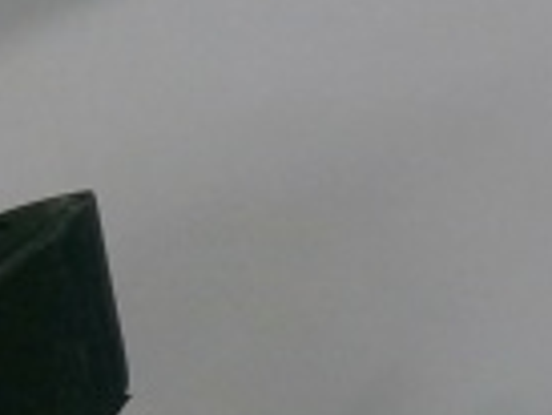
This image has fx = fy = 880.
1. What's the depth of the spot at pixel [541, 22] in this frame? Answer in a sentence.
Relative to the camera, the spot at pixel [541, 22] sits at a depth of 18 centimeters.
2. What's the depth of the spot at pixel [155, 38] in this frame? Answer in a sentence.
Relative to the camera, the spot at pixel [155, 38] sits at a depth of 19 centimeters.
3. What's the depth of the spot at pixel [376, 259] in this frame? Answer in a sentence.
Relative to the camera, the spot at pixel [376, 259] sits at a depth of 15 centimeters.
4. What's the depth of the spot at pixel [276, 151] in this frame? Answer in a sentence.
Relative to the camera, the spot at pixel [276, 151] sits at a depth of 17 centimeters.
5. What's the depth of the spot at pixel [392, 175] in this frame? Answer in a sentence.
Relative to the camera, the spot at pixel [392, 175] sits at a depth of 16 centimeters.
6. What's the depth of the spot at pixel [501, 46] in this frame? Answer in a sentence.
Relative to the camera, the spot at pixel [501, 46] sits at a depth of 18 centimeters.
